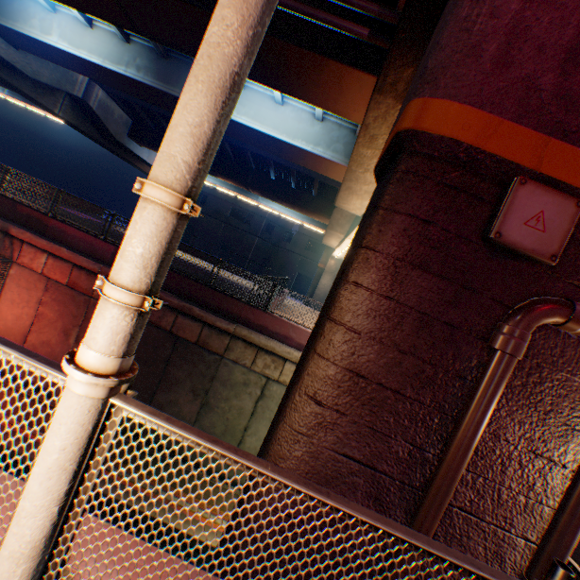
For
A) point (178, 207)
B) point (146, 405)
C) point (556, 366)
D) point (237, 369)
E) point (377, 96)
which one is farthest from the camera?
point (237, 369)

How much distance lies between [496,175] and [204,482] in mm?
13890

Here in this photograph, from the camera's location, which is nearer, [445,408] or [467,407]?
[467,407]

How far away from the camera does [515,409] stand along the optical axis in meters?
2.87

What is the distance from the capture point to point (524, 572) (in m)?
2.71

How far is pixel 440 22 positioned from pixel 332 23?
4.16 metres

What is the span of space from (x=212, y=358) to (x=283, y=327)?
10.5 feet

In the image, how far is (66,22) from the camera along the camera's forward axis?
12.7m

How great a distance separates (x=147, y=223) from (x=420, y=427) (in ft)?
9.80

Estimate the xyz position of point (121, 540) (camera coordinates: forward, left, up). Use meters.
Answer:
(2.00, 1.11, -1.65)

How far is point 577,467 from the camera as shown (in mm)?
2656

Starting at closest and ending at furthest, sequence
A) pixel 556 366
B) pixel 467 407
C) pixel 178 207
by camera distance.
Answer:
pixel 178 207, pixel 467 407, pixel 556 366

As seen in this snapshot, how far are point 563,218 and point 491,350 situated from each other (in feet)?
4.25

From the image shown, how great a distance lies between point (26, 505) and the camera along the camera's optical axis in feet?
4.17

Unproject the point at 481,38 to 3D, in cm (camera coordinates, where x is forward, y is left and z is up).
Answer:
(274, -174, 229)

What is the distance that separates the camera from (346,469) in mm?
3000

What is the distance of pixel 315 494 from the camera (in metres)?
1.27

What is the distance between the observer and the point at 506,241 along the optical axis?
2652 mm

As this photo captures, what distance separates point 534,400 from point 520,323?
0.91 metres

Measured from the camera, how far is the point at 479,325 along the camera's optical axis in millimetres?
2868

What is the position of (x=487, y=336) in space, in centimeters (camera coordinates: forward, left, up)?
(287, -187, -44)

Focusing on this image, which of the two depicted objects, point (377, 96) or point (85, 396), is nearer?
point (85, 396)

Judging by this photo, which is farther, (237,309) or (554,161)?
(237,309)
